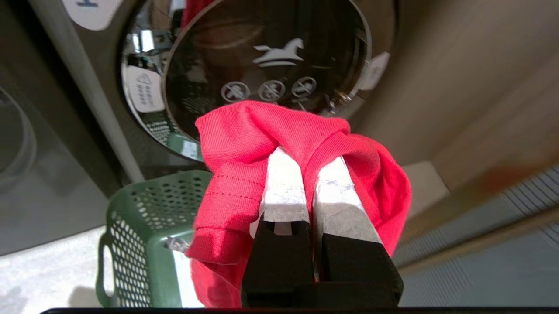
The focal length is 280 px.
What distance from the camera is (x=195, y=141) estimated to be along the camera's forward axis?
601 millimetres

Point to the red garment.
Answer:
(301, 130)
